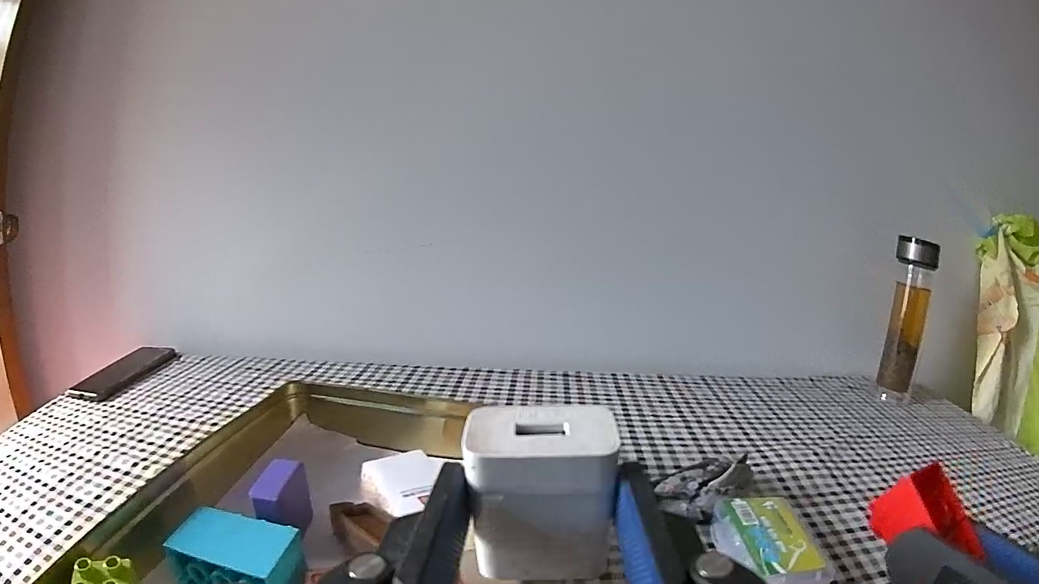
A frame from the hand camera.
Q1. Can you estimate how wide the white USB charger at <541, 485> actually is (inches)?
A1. 1.3

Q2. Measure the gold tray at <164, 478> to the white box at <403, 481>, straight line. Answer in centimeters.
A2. 13.8

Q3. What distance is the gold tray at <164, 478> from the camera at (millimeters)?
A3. 189

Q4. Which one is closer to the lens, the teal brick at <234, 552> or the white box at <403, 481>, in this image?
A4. teal brick

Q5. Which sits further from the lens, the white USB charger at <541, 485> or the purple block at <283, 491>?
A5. purple block

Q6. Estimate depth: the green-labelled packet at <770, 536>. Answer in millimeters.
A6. 228

